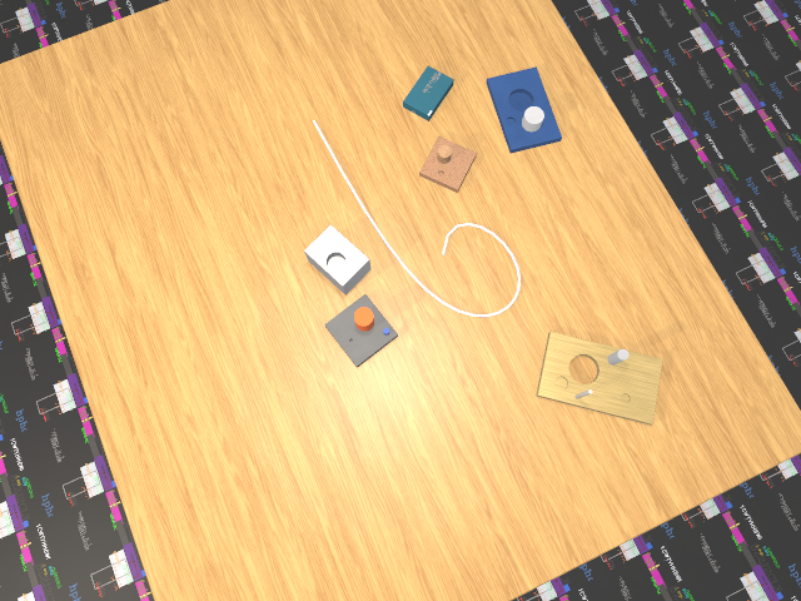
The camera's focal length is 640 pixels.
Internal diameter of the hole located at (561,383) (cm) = 2
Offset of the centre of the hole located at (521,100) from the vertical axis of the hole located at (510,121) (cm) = 4
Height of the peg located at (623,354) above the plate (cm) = 5
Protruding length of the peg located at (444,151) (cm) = 2
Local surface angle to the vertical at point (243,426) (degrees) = 90
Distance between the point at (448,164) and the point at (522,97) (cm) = 18
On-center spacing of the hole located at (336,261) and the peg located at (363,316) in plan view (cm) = 9
